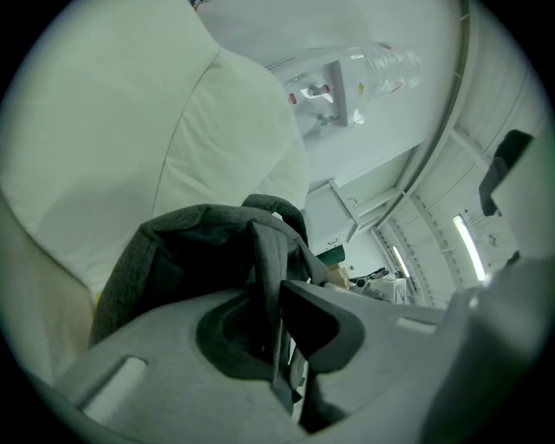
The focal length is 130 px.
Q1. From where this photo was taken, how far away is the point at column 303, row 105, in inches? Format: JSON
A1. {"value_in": 13.0}

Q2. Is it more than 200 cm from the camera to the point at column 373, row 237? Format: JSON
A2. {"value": true}

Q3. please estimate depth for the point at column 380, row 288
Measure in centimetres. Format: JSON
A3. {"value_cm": 17.5}

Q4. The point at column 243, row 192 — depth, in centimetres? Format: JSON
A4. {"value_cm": 26.2}

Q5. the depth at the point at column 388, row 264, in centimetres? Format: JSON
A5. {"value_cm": 383.2}

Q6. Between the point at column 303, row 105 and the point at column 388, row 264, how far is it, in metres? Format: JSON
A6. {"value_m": 5.622}

